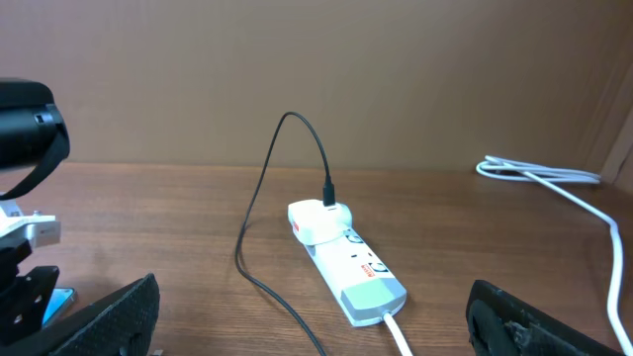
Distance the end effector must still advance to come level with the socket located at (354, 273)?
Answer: It's 7.4 in.
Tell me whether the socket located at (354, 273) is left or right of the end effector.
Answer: From what I can see, right.
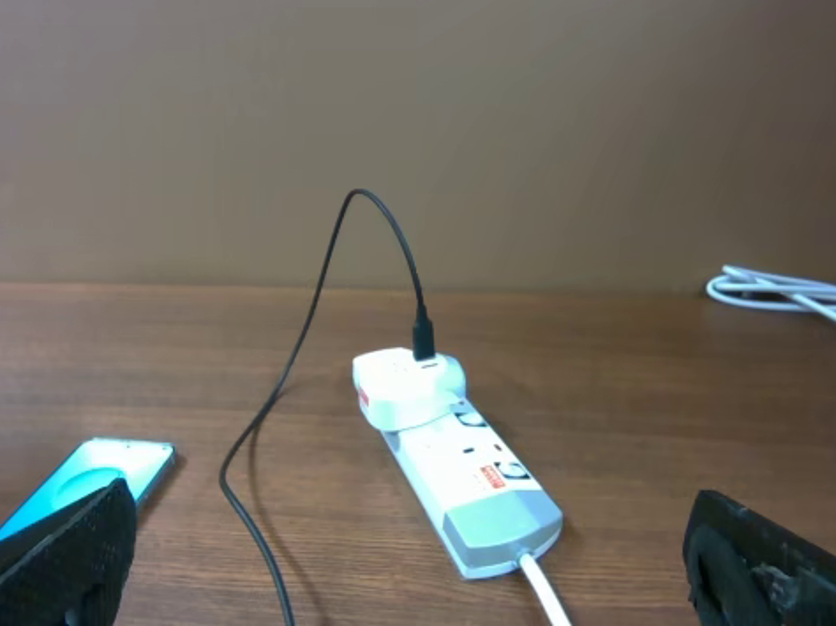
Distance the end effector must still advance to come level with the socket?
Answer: It's 7.5 in.
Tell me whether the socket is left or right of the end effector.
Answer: From what I can see, right.
